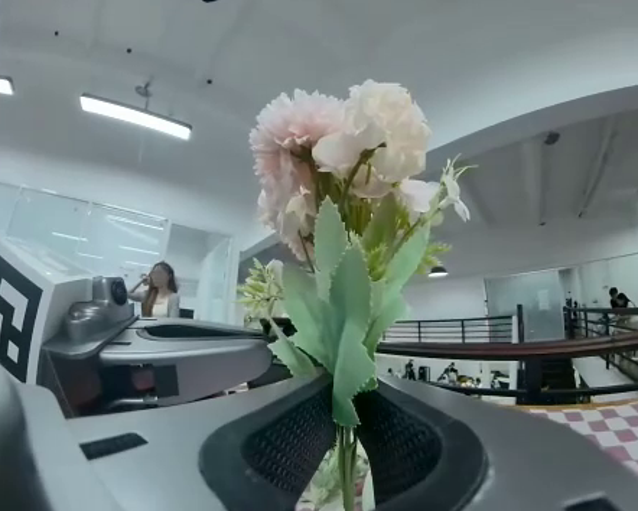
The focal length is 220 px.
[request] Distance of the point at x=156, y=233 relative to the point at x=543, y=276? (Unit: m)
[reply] about 8.964 metres
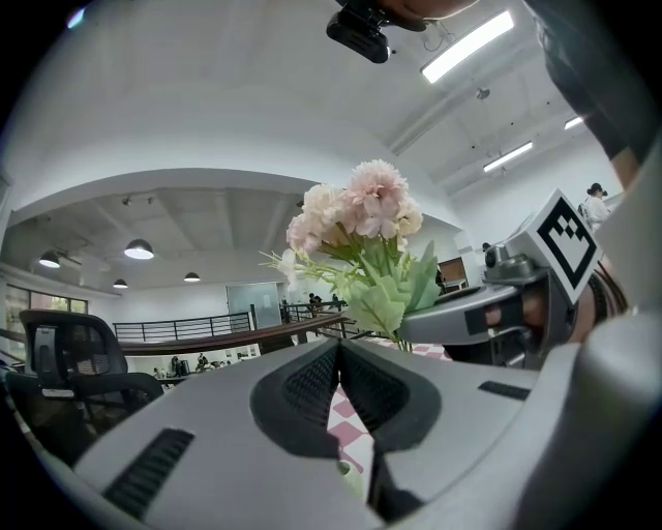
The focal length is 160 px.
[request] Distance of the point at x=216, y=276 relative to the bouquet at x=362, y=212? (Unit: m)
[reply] about 6.836 metres
